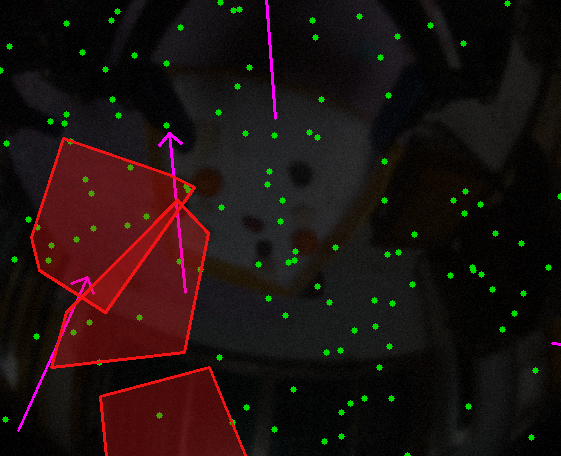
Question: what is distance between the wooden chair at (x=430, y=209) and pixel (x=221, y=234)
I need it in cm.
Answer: 64.8 centimetres

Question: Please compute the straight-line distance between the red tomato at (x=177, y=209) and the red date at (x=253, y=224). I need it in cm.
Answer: 10.5 centimetres

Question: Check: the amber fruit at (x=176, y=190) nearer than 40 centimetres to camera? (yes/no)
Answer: yes

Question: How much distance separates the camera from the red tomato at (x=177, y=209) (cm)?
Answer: 26.4 centimetres

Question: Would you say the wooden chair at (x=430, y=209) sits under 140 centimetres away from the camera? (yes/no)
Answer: yes

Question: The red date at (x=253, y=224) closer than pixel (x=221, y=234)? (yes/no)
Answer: yes

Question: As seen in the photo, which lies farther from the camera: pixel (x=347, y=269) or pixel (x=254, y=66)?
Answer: pixel (x=347, y=269)

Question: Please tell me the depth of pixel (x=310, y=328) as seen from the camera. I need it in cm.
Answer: 127.5 centimetres

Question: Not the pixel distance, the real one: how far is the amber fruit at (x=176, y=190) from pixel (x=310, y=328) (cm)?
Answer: 133.5 centimetres

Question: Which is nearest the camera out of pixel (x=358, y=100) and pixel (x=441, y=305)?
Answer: pixel (x=358, y=100)

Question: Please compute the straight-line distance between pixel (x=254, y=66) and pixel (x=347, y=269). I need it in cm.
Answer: 170.5 centimetres

